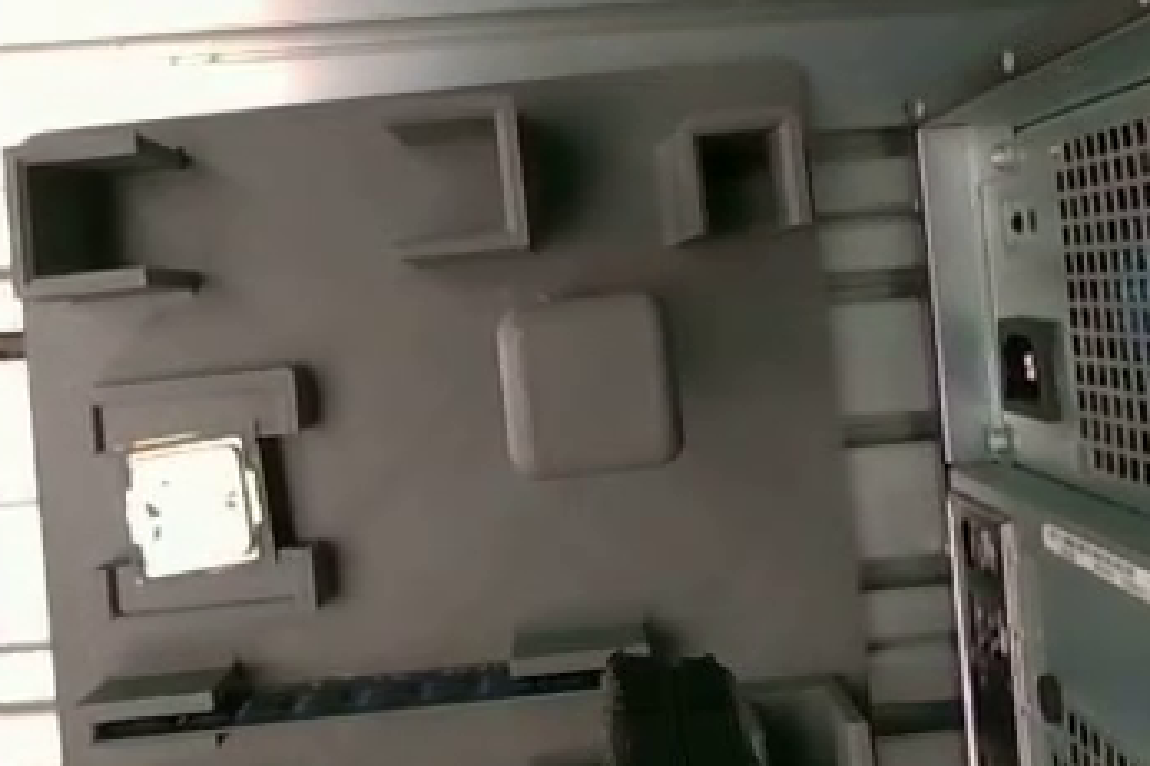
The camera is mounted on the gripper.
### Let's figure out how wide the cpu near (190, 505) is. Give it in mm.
35 mm

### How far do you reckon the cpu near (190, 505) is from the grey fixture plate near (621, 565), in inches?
4.5 in

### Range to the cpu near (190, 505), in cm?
34.1 cm

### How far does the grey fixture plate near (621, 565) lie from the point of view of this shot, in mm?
354 mm

